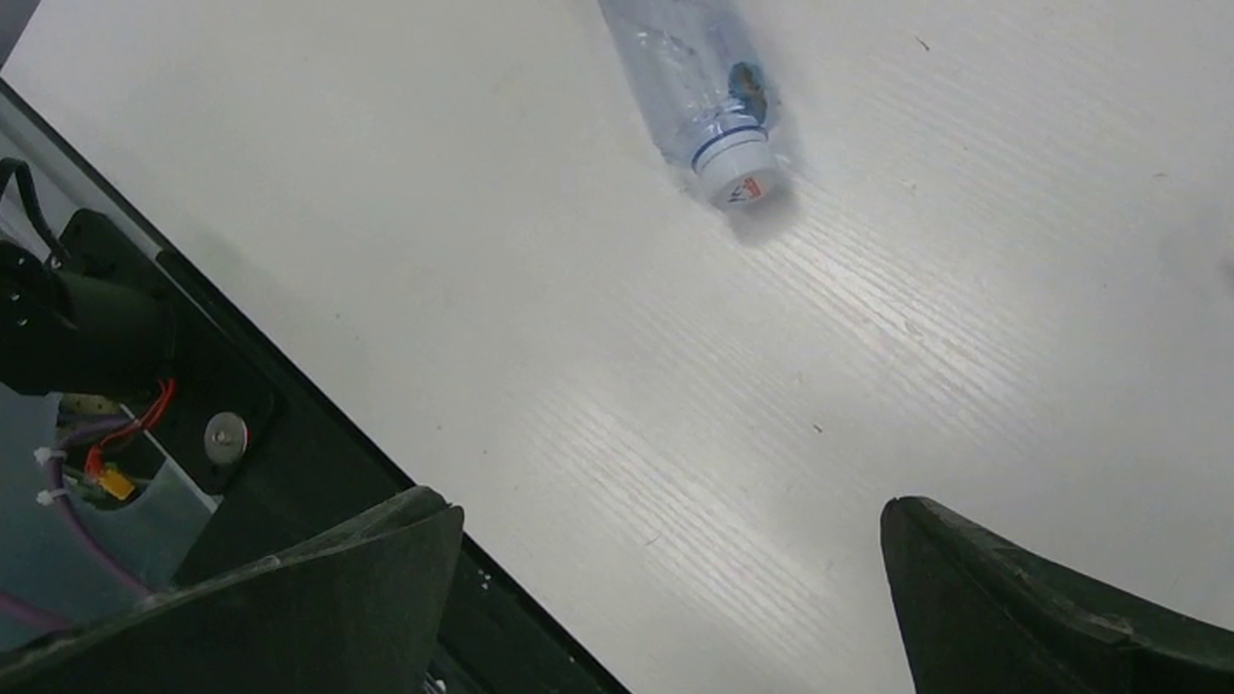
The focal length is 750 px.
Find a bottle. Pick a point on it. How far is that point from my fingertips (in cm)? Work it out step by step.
Where the fingertips would meet: pixel (667, 502), depth ≈ 14.9 cm
Bottle: pixel (698, 82), depth ≈ 34.3 cm
Ahead = object depth - fingertip depth = 34.3 - 14.9 = 19.4 cm
Right of the fingertips ≈ 1.1 cm
Down from the fingertips ≈ -17.0 cm
Distance = sqrt(ahead^2 + right^2 + down^2) = sqrt(19.4^2 + 1.1^2 + (-17.0)^2) = 25.8 cm
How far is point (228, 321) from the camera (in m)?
0.41
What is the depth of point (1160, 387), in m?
0.28
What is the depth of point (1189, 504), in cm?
27.5
